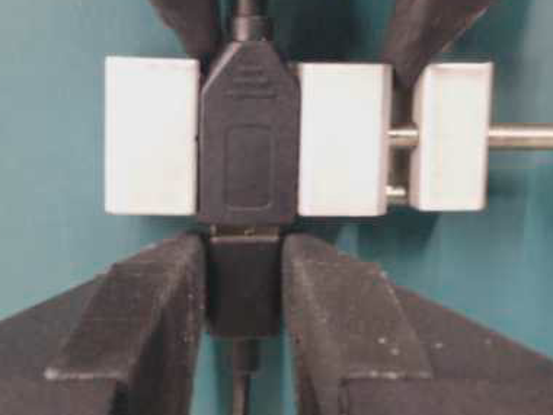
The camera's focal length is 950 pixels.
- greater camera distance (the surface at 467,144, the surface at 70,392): surface at 467,144
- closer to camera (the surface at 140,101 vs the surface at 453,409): surface at 453,409
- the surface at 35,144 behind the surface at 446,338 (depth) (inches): 2.6
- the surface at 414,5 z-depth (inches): 5.1
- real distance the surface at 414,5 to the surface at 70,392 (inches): 3.0
